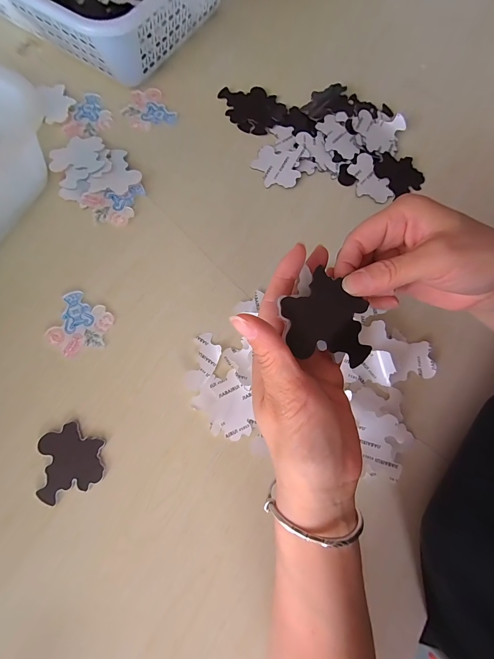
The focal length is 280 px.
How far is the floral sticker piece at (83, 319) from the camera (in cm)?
29.4
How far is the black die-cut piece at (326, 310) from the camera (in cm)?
17.9
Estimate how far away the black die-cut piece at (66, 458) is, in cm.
26.5
